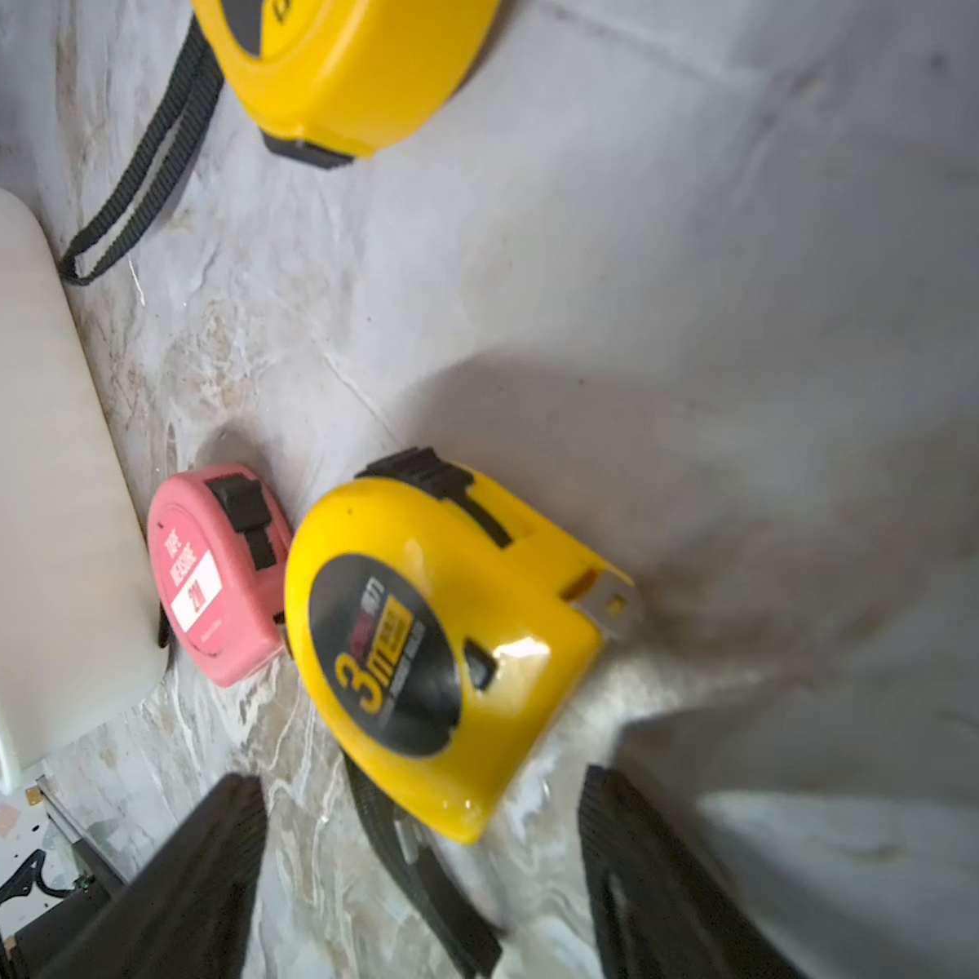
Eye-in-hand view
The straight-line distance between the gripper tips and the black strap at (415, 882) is 2.0 in.
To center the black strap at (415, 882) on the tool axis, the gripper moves 0.1 in left and 1.9 in down.
